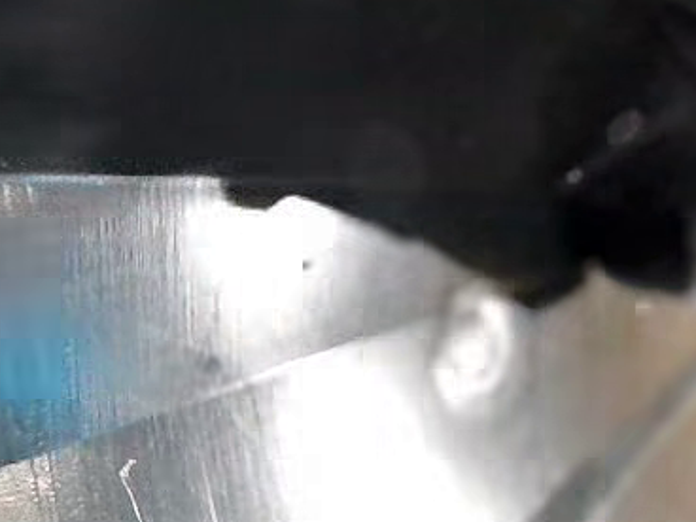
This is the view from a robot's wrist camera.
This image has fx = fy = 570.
**Question:** Estimate the distance from the camera to pixel (303, 108). Use mm. Answer in JSON.
**Answer:** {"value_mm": 67}

**Question:** Is pixel (575, 69) further away from the camera than pixel (203, 74)? Answer in JSON.
**Answer:** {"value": true}

**Question:** Find the distance between pixel (409, 27) and the camera. Use mm. Answer in JSON.
**Answer:** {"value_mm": 70}

